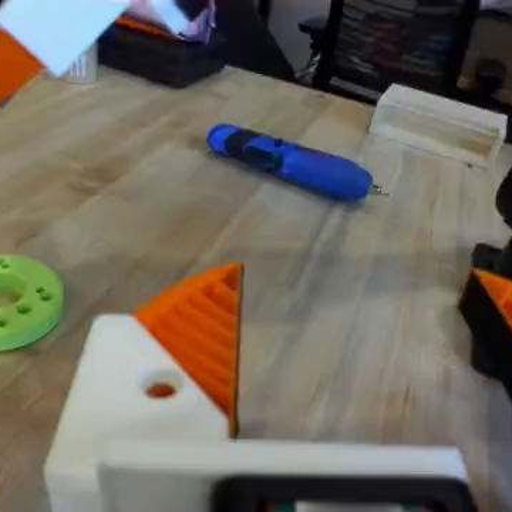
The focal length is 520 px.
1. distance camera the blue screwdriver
59.0 cm
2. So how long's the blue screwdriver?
22.4 cm
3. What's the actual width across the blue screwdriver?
4.2 cm
